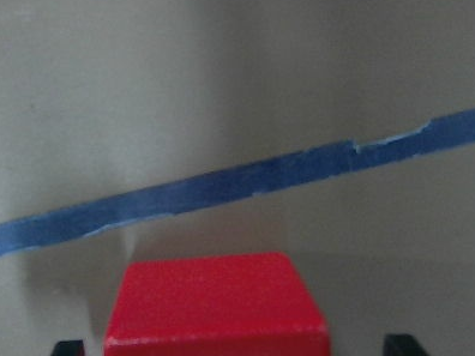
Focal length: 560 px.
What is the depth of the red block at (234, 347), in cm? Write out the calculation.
Physical size ≈ 4.8 cm
Edge pixels: (104, 347), (329, 347)
Size in pixels = 329 - 104 = 225 px
Distance = focal length × physical size / size in pixels = 560 × 4.8 / 225 = 11.9 cm
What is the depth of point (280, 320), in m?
0.12
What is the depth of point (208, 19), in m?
0.16
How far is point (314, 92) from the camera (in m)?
0.16
